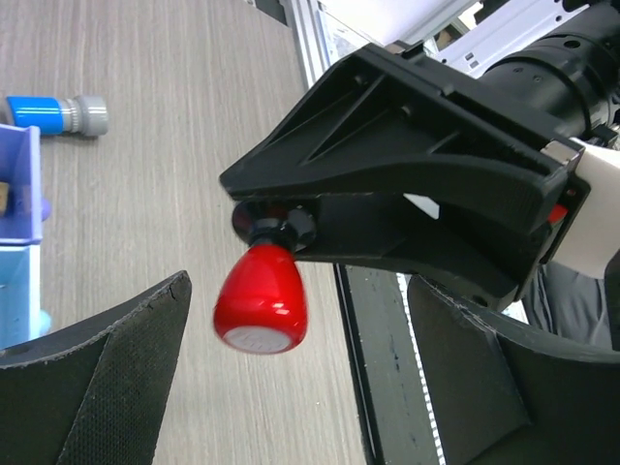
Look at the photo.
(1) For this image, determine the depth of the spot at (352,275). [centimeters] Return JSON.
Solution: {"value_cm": 49.6}
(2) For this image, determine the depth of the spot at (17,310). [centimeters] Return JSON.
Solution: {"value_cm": 21.8}
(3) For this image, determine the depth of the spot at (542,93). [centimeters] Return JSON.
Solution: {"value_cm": 14.8}
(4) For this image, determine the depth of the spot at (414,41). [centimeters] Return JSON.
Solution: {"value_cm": 78.0}
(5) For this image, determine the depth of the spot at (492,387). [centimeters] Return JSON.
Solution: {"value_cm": 8.3}
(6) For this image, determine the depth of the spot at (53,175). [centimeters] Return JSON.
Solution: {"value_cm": 29.6}
